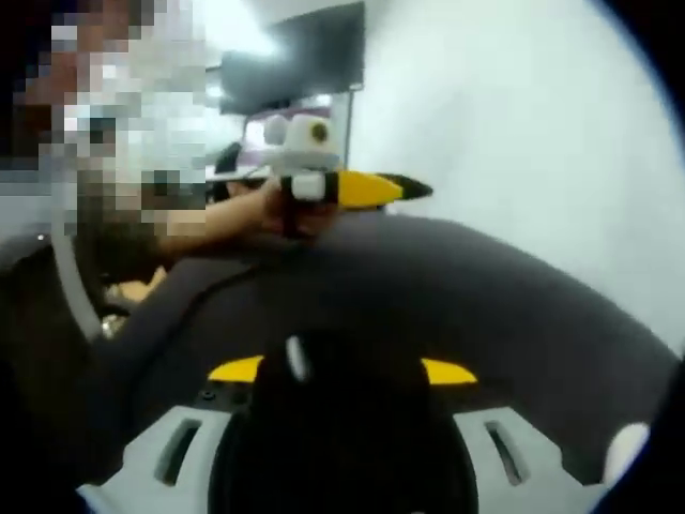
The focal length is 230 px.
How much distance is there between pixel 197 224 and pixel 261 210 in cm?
10.7

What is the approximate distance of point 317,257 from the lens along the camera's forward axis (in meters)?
0.30

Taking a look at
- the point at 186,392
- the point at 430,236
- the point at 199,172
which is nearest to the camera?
the point at 186,392

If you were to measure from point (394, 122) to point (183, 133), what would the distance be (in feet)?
7.99

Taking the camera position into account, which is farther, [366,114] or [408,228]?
[366,114]

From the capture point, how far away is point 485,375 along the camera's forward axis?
0.11 m

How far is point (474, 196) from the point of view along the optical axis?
2.090 ft

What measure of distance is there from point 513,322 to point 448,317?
2.82 inches

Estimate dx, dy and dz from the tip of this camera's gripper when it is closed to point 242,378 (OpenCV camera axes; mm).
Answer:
(-54, -4, -47)

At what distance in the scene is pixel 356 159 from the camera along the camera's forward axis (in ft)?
6.19

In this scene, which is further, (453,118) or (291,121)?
(453,118)

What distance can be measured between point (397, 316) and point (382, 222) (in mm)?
422

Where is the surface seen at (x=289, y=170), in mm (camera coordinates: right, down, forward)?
(-57, -95, 227)

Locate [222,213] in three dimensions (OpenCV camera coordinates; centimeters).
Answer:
(-16.8, -6.3, 28.2)

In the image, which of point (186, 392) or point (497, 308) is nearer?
point (186, 392)

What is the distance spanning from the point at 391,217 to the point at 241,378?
627 millimetres

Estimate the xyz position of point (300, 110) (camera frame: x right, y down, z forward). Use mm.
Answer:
(-154, -540, 691)

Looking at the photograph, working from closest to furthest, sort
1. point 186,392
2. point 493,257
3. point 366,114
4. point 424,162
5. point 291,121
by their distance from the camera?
point 186,392 → point 291,121 → point 493,257 → point 424,162 → point 366,114

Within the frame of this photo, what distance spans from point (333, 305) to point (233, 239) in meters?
0.20

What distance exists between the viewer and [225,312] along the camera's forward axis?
0.17 meters

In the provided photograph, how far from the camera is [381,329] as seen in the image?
0.16 m

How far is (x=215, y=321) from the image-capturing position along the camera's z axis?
0.495ft

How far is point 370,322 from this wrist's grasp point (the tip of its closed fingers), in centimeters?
4.3

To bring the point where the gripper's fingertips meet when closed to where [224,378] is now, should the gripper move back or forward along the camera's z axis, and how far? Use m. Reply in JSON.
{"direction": "back", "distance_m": 0.048}

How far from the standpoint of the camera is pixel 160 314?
0.14 meters

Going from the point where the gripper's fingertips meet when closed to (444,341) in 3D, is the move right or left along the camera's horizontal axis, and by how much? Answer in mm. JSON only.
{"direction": "right", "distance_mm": 64}

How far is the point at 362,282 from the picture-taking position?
23.6cm
